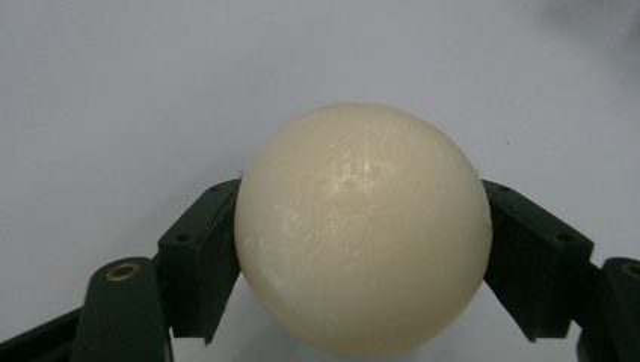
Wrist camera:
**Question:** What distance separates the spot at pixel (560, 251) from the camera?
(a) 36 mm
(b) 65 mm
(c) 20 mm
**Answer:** (b) 65 mm

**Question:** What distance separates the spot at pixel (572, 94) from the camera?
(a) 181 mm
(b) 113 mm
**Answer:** (a) 181 mm

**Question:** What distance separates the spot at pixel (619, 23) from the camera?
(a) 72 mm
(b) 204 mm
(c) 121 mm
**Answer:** (b) 204 mm

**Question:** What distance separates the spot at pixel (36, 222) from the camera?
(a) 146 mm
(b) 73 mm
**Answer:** (a) 146 mm

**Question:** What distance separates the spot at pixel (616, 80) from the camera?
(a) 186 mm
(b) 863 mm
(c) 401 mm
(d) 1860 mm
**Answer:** (a) 186 mm

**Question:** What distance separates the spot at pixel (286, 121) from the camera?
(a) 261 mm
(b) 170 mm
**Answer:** (b) 170 mm

